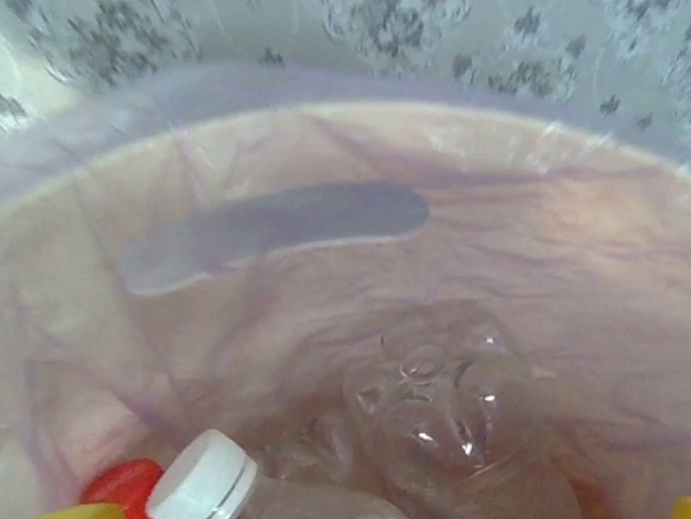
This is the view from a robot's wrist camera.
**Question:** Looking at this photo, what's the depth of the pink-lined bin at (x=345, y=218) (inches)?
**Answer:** It's 6.9 inches away.

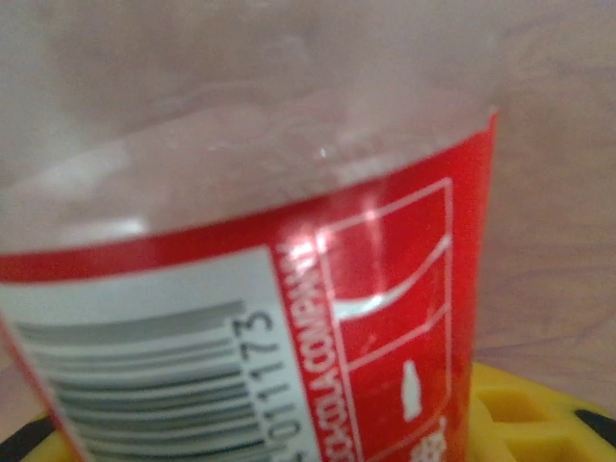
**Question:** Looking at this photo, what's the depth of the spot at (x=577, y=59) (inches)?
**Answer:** It's 9.5 inches away.

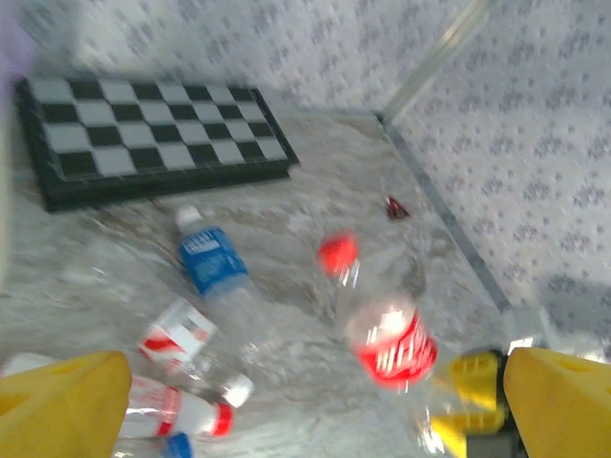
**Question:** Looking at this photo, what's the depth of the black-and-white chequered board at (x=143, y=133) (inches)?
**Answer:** It's 19.9 inches away.

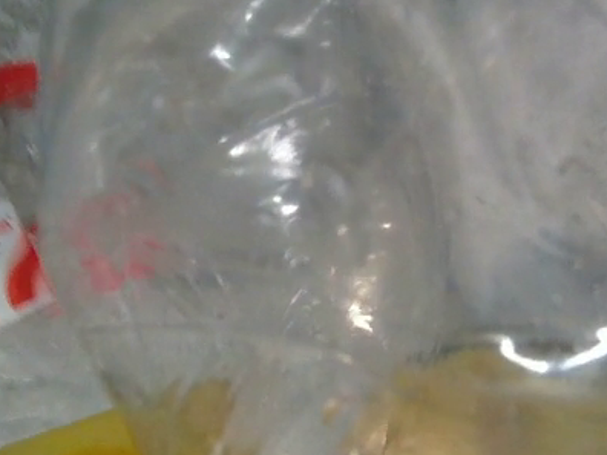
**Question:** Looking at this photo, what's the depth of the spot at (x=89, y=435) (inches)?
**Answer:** It's 2.9 inches away.

